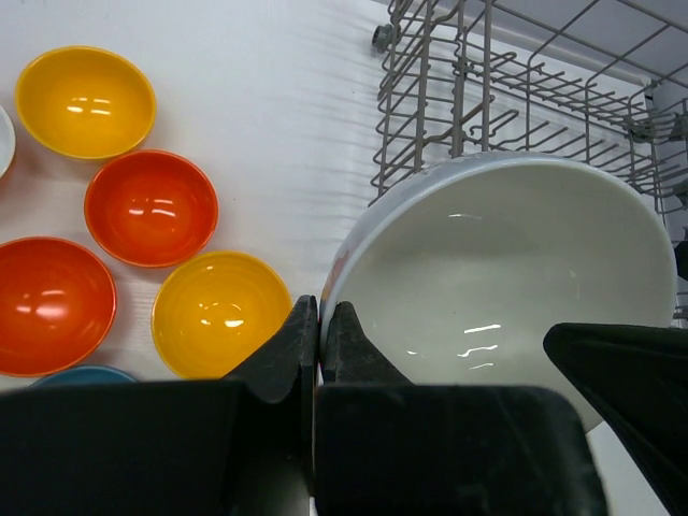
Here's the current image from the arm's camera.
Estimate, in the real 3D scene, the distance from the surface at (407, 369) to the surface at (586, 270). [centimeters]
7.8 cm or so.
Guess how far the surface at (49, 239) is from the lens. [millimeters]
Around 342 mm.
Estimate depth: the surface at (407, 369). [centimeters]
The surface at (407, 369) sits about 17.0 cm away.
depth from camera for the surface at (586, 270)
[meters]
It's 0.157 m away.
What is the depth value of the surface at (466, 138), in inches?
It's 20.8 in away.
